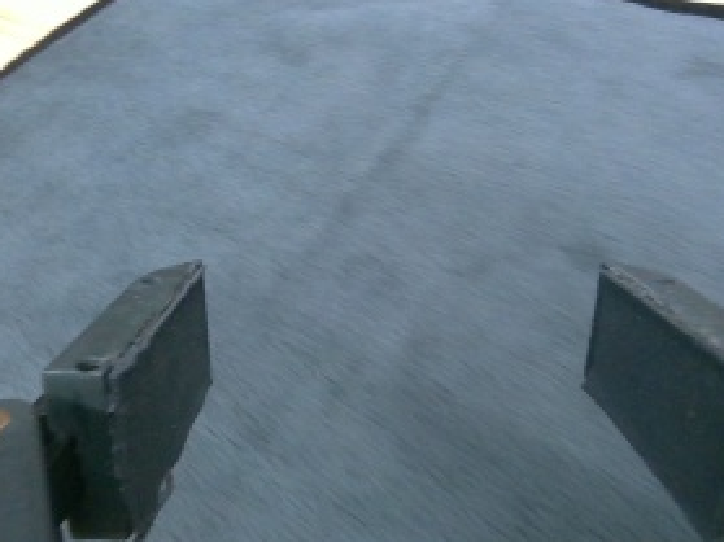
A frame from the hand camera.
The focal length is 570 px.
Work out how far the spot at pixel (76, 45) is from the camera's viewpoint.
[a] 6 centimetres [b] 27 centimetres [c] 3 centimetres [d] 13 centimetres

[b] 27 centimetres

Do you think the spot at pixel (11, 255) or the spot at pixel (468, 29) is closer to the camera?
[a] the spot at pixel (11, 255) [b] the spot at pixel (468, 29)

[a] the spot at pixel (11, 255)

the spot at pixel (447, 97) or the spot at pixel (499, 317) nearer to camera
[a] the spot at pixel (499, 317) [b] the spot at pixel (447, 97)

[a] the spot at pixel (499, 317)

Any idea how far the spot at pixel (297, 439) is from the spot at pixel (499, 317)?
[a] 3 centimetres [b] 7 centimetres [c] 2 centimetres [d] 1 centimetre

[b] 7 centimetres

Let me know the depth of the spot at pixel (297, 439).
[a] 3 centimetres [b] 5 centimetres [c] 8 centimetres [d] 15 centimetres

[d] 15 centimetres

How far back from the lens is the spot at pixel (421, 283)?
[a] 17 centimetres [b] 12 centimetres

[a] 17 centimetres

